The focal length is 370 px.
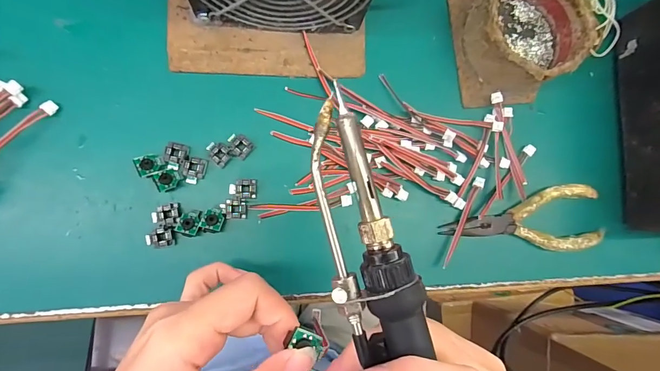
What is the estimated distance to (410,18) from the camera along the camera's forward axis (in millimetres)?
296

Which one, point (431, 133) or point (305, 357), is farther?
point (431, 133)

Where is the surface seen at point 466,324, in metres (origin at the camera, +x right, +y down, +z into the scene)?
(0.299, 0.307, 0.808)

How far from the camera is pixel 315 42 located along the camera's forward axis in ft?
0.917

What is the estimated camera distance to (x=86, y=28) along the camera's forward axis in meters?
0.259

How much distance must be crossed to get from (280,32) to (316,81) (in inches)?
1.80

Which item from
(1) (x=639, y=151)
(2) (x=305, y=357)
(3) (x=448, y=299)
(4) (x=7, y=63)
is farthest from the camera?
(3) (x=448, y=299)

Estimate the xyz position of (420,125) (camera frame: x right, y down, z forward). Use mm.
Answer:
(70, -46, 284)

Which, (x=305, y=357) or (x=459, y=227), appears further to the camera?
(x=459, y=227)

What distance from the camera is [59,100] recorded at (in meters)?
0.254

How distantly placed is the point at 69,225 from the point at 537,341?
0.669m

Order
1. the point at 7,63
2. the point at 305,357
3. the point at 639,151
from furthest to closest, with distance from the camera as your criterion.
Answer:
the point at 639,151
the point at 7,63
the point at 305,357

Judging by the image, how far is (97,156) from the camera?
25.5cm

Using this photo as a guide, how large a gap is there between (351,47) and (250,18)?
0.257 feet

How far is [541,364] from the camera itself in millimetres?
594

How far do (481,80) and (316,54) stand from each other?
13.3cm

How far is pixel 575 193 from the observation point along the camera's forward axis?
29.4cm

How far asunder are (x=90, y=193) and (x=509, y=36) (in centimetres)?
34.0

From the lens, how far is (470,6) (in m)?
0.299

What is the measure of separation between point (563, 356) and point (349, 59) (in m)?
0.557

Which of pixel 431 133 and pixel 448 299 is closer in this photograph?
pixel 431 133

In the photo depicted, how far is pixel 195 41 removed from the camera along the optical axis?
0.879 feet

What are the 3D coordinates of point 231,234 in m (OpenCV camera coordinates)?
(-0.073, 0.037, 0.272)
